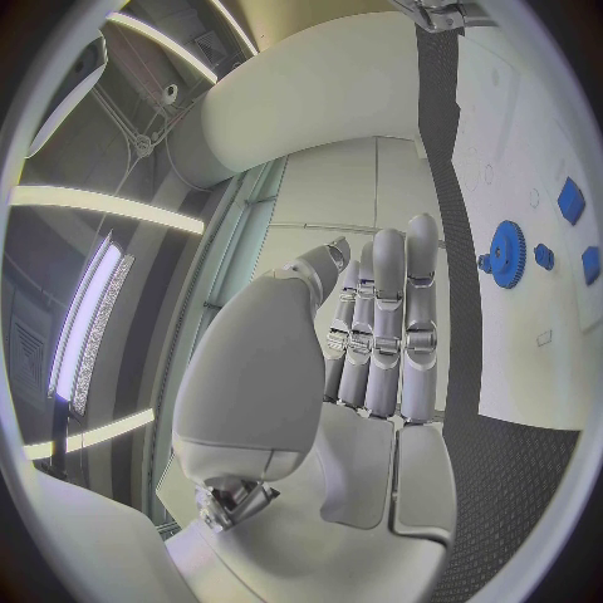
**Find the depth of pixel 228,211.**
about 172 centimetres

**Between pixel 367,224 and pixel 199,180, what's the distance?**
about 170 centimetres

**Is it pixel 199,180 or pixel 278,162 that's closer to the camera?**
pixel 199,180

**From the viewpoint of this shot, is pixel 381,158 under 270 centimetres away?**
yes

